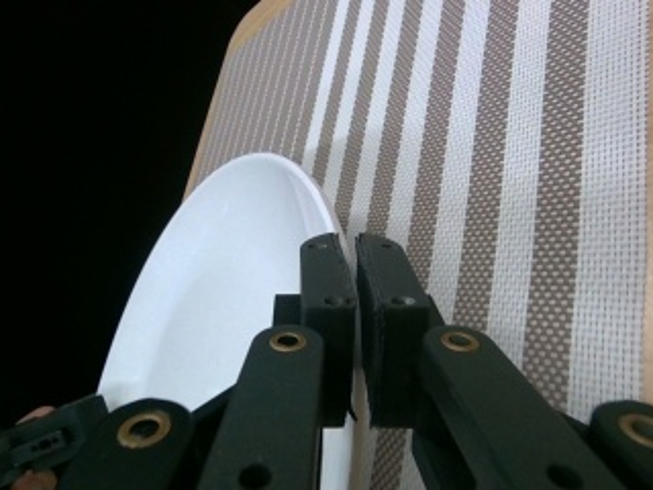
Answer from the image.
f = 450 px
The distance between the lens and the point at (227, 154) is 31.6 centimetres.
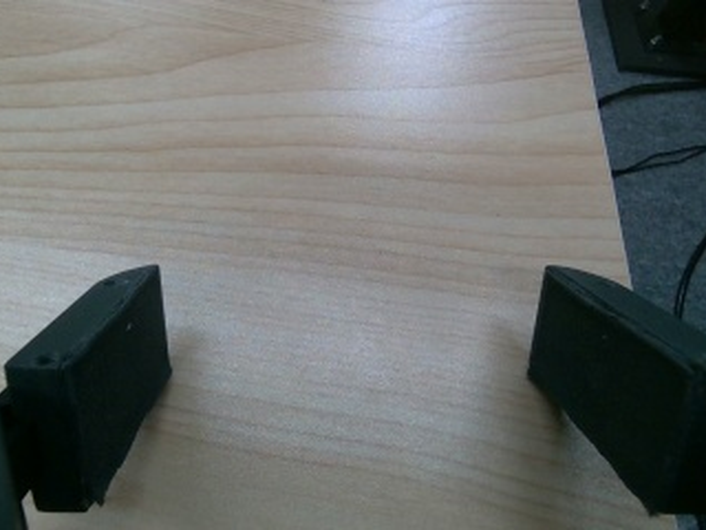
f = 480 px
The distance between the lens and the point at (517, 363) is 10.7 centimetres.
